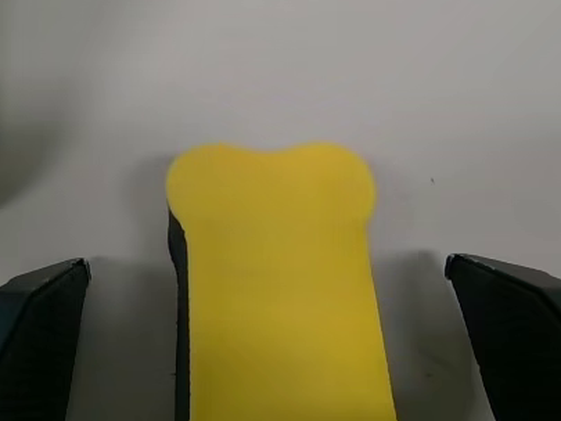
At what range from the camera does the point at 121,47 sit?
0.345 ft

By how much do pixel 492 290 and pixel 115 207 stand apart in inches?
2.60

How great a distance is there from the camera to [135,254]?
0.101 metres

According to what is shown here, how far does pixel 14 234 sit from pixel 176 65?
0.045 metres

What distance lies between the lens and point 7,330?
2.51 inches

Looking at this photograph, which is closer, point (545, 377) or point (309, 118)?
point (545, 377)

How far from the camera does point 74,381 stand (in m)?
0.093

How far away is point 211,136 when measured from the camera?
10.8 centimetres

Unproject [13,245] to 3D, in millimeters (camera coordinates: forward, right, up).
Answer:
(95, -49, -6)

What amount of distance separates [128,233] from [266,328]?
34 millimetres

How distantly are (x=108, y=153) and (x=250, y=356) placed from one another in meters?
0.048

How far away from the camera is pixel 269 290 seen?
0.286 feet

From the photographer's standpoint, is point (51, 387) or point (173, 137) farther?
point (173, 137)

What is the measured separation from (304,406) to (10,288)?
0.046 meters

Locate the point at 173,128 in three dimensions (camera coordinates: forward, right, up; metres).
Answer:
(0.106, -0.021, 0.016)

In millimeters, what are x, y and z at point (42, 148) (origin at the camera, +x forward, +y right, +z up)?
(98, -45, 12)

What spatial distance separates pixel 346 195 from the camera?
9.5cm

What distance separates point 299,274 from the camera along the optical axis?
89 millimetres

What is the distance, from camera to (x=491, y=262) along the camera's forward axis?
0.092 metres

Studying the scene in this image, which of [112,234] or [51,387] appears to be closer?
[51,387]
